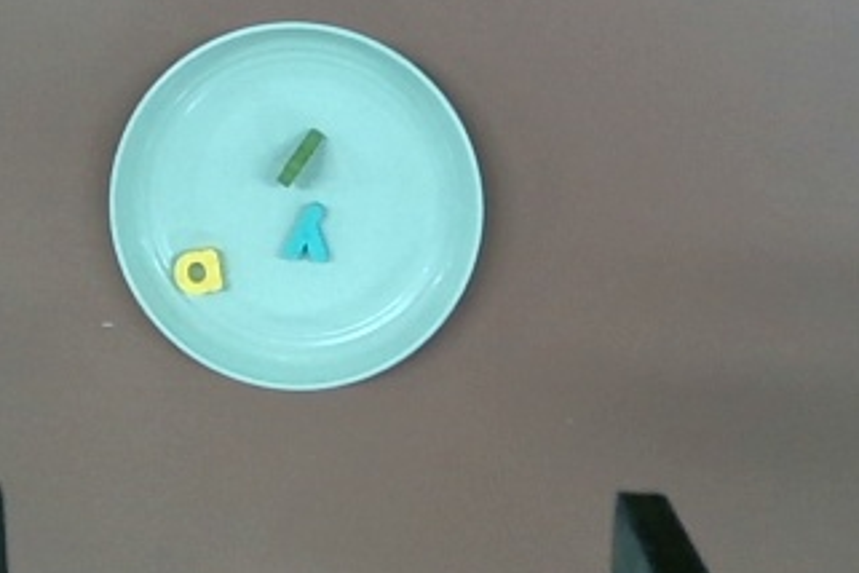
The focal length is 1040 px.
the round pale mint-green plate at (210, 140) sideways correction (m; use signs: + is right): -0.081
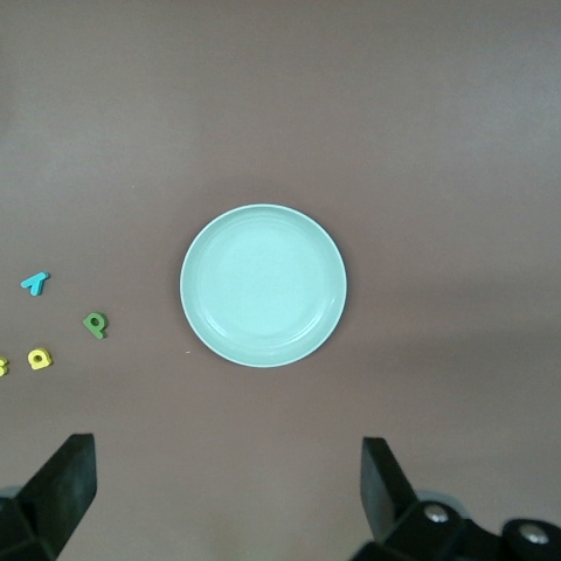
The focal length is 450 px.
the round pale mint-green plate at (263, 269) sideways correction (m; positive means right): +0.016
